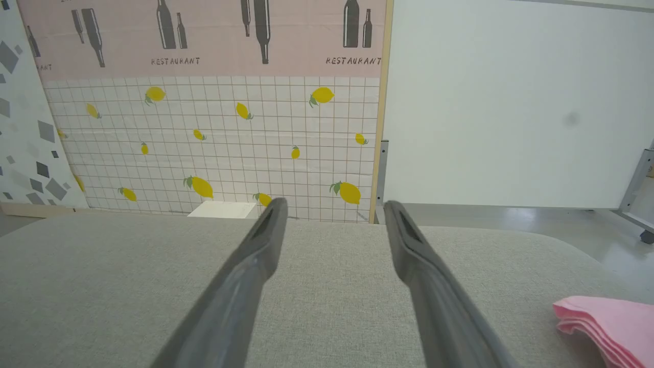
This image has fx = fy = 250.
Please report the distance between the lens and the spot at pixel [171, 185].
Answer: 40.0 inches
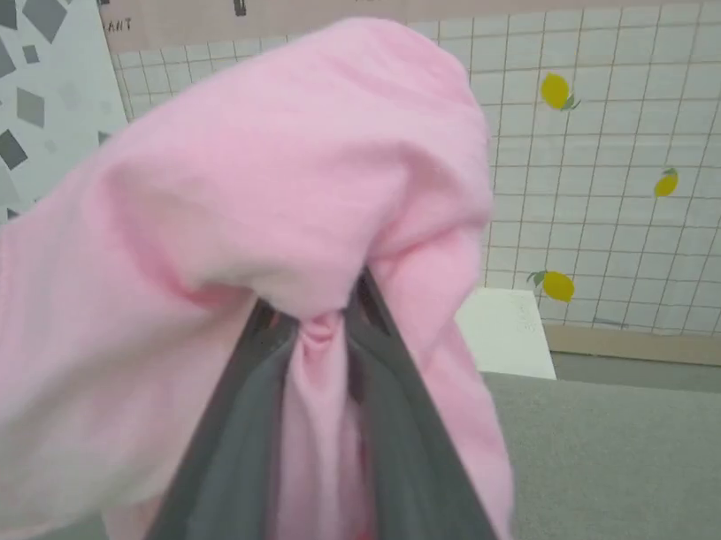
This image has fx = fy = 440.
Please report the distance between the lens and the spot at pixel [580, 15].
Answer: 24.6 inches
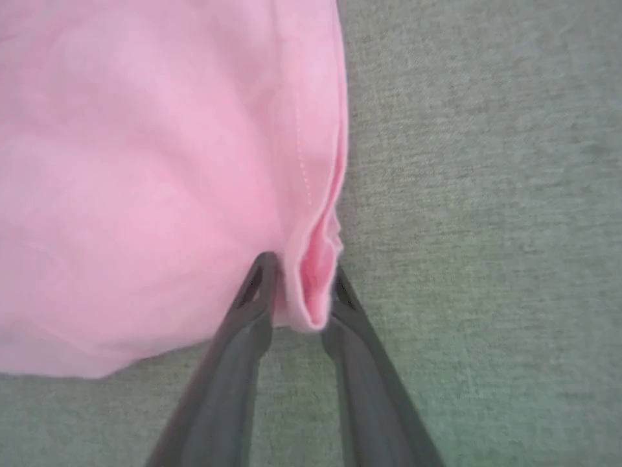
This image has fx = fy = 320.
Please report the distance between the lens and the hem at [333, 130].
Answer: 3.7 inches
